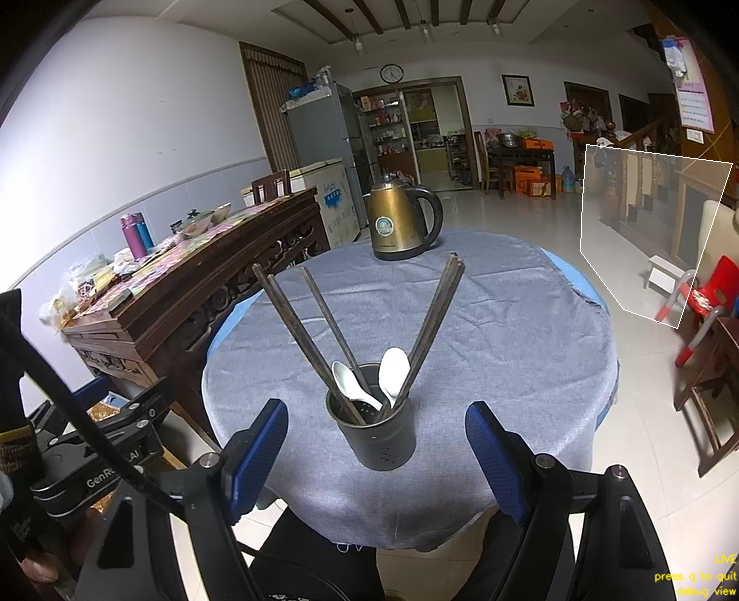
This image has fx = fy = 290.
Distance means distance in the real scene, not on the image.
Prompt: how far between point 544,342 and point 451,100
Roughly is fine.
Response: ~519 cm.

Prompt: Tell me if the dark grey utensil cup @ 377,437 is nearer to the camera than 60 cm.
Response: Yep.

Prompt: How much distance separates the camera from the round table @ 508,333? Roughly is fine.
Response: ~44 cm.

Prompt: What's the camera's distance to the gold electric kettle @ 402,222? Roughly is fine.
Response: ~71 cm.

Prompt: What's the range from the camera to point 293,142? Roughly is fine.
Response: ~271 cm.

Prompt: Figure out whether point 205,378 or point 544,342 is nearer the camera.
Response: Point 544,342.

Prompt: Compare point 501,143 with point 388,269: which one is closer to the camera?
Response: Point 388,269.

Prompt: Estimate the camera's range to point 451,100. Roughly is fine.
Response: ~362 cm.

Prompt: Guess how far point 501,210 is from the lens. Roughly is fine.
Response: ~303 cm.

